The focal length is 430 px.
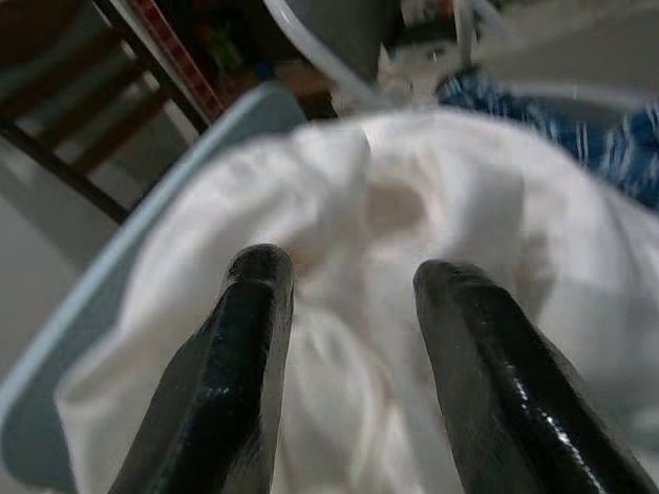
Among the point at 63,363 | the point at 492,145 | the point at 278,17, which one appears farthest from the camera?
the point at 278,17

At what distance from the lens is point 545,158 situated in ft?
0.563

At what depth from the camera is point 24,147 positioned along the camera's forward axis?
0.840 m

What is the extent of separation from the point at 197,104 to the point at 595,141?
1.150 metres

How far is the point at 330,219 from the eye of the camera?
14.5 cm

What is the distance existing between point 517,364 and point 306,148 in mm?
138

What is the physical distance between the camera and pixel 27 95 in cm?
85.9

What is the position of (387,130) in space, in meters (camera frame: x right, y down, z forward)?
(0.031, -0.064, 0.232)

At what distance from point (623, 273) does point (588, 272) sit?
14 millimetres

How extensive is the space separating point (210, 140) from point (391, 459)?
0.357m

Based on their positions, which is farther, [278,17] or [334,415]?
[278,17]

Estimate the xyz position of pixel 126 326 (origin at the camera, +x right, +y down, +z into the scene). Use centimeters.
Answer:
(-7.0, 2.8, 14.4)

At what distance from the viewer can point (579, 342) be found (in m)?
0.119

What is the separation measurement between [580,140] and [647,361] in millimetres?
193

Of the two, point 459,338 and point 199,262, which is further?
point 199,262

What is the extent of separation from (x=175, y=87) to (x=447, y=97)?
0.920m

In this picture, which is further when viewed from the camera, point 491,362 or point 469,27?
point 469,27

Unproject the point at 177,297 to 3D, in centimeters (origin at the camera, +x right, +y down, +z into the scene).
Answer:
(-5.4, 1.8, 14.8)

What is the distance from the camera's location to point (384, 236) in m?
0.151

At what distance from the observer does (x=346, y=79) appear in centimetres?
47.0

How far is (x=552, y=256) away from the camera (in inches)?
5.37

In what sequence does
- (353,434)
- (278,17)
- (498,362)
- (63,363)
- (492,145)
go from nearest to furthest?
(498,362) < (353,434) < (492,145) < (63,363) < (278,17)

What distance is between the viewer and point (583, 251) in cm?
13.3
